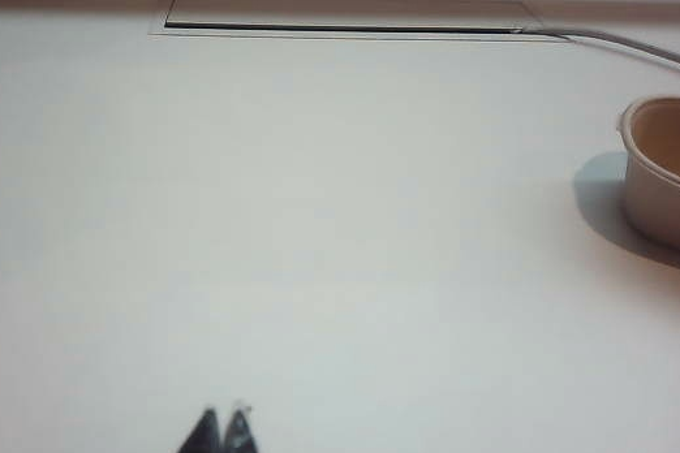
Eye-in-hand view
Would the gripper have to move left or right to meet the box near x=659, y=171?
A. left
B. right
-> B.
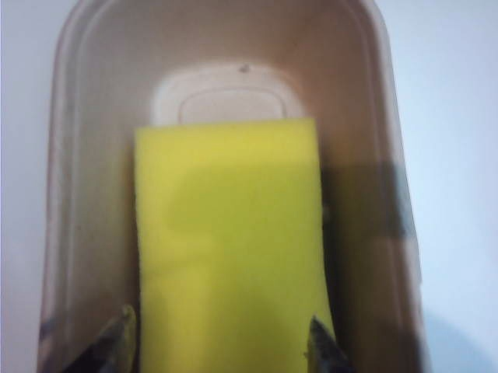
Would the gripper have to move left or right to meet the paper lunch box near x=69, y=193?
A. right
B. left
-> B.
